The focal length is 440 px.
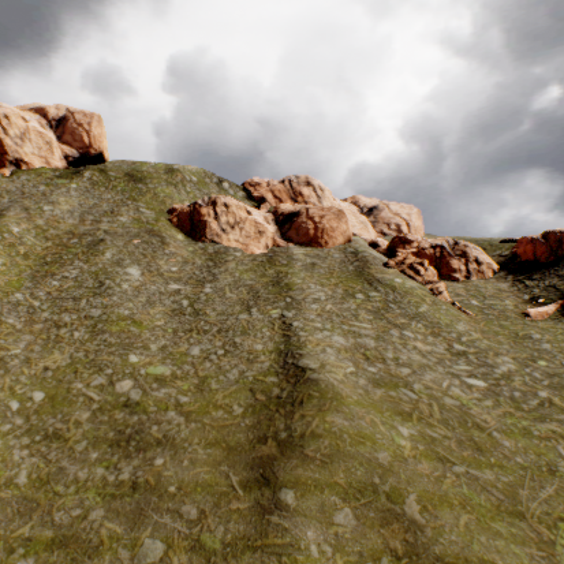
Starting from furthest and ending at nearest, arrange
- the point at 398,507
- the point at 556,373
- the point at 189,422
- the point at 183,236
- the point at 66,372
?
the point at 183,236 > the point at 556,373 > the point at 66,372 > the point at 189,422 > the point at 398,507

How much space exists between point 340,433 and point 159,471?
10.1 metres

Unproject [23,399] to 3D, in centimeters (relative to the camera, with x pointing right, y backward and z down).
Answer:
(-1726, -2746, 784)

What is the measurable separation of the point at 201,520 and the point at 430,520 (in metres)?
10.5

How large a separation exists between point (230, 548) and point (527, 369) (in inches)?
1043

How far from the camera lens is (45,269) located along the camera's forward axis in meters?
43.0

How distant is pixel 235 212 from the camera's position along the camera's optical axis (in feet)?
197

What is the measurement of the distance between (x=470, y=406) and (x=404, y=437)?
674 centimetres

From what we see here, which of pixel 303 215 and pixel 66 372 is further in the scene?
pixel 303 215

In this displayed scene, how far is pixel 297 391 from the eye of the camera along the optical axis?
28.3m

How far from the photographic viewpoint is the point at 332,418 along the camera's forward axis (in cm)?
2537

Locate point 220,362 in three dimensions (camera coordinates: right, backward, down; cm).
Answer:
(-473, -3245, 608)

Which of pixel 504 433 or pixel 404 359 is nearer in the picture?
pixel 504 433

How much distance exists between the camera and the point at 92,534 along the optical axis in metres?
19.1

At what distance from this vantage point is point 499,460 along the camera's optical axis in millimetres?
24674

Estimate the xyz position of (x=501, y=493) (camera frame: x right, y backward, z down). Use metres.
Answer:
(10.69, -22.33, 10.43)

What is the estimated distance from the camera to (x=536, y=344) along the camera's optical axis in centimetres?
3829

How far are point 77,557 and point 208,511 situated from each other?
598cm

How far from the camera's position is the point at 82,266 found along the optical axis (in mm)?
44456

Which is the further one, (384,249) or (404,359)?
(384,249)

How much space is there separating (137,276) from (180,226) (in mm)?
16690

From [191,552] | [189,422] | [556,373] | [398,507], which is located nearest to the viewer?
[191,552]

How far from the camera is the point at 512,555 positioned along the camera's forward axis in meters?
19.0
